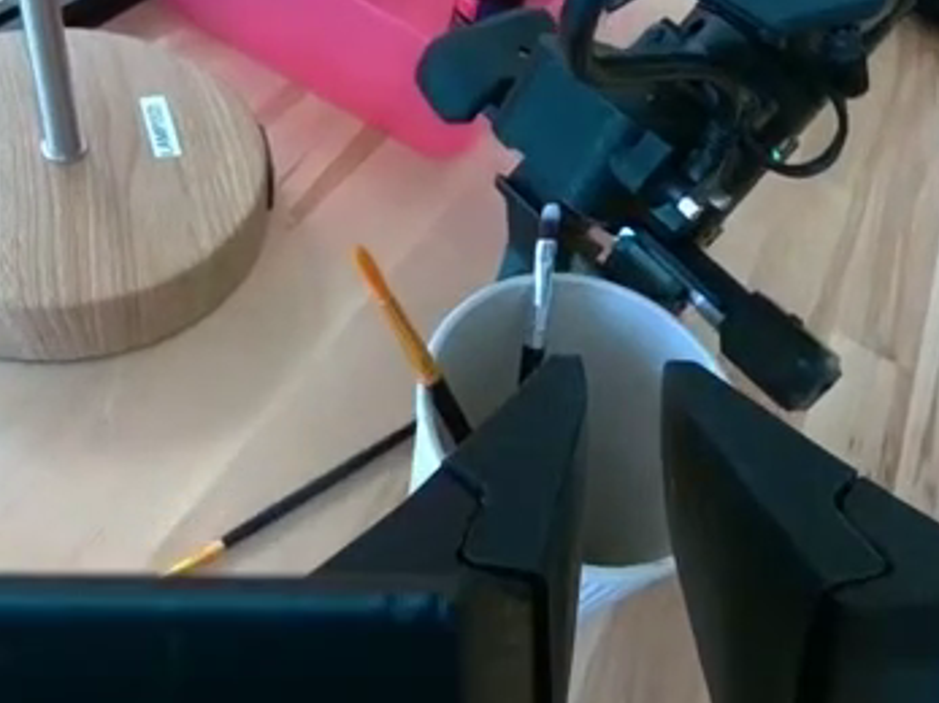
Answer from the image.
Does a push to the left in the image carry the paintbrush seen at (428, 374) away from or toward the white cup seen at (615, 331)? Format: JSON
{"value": "away from"}
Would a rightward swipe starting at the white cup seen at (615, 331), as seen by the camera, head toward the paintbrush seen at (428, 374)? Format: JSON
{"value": "no"}
